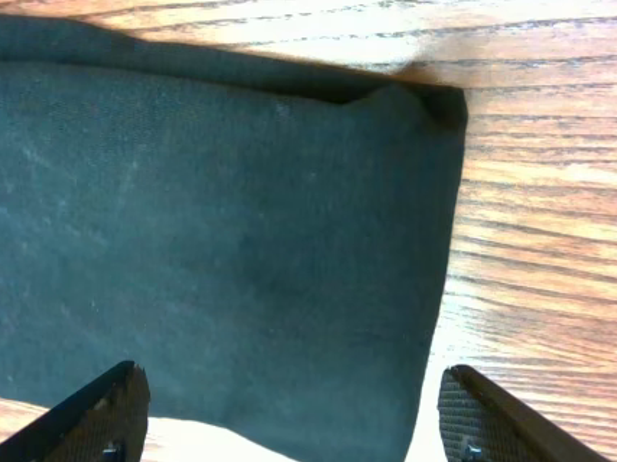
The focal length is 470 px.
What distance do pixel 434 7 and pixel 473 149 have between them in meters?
0.045

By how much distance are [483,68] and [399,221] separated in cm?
5.2

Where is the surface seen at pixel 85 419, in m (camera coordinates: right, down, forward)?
(-0.033, 0.028, 0.069)

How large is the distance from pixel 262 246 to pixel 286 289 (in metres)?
0.018

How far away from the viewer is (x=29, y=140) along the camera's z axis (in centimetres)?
15.5

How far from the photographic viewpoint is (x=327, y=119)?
14.0cm

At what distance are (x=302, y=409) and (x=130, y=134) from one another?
11.9 centimetres

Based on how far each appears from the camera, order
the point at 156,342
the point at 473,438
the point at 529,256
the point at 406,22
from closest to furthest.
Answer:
the point at 473,438 < the point at 406,22 < the point at 529,256 < the point at 156,342

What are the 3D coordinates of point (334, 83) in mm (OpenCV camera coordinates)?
(8, -48, 151)

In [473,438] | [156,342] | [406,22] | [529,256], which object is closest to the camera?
[473,438]

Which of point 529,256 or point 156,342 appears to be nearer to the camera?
point 529,256

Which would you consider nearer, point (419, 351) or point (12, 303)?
point (419, 351)

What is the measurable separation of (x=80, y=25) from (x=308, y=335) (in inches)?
5.42

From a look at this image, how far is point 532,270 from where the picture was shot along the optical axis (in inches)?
6.41

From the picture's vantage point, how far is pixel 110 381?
8.1 cm

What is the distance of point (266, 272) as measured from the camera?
0.163 metres

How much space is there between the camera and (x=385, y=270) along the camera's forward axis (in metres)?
0.157

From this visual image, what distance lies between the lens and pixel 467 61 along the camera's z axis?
5.55 inches

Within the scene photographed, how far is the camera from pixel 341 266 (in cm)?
15.7

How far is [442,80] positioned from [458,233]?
52 millimetres

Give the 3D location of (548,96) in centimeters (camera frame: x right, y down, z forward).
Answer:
(7.1, -4.0, 14.0)

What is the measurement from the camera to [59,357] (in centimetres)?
19.8

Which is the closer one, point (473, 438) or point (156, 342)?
point (473, 438)
